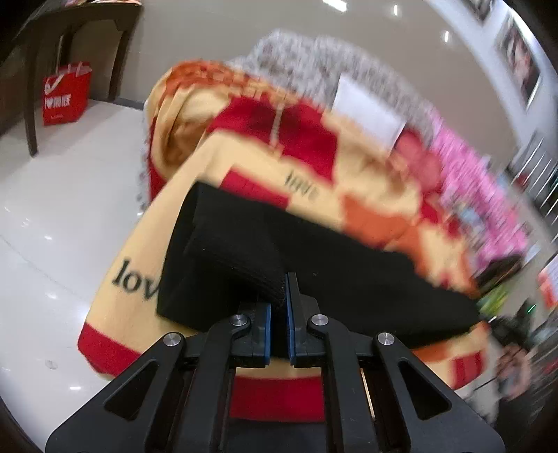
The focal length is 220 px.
**Which one is farther, camera-wise: the spot at <405, 158> or the spot at <208, 179>? Reply in plain English.**
As for the spot at <405, 158> and the spot at <208, 179>, the farther away is the spot at <405, 158>.

**The spot at <253, 101> and the spot at <266, 62>: which is further from the camera? Reply in plain English.**
Depth comparison of the spot at <253, 101> and the spot at <266, 62>: the farther is the spot at <266, 62>.

**what's the real distance the spot at <266, 62> to the spot at <208, 179>
Reply in plain English.**
The Euclidean distance from the spot at <266, 62> to the spot at <208, 179> measures 86.0 cm.

**Which object lies further away from the lens, the spot at <309, 91> or the spot at <146, 110>? Reply in plain English.**
In terms of distance to the camera, between the spot at <309, 91> and the spot at <146, 110> the larger belongs to the spot at <309, 91>.

**Give the depth of the spot at <361, 146> relative to the camera. Reply in plain English.**
Along the camera's viewing axis, the spot at <361, 146> is 39.6 cm out.

**how far away is the spot at <309, 91> from the spot at <405, 158>
Reply in plain English.**
Measured in 3D, the distance from the spot at <405, 158> to the spot at <309, 91> is 57.0 cm.

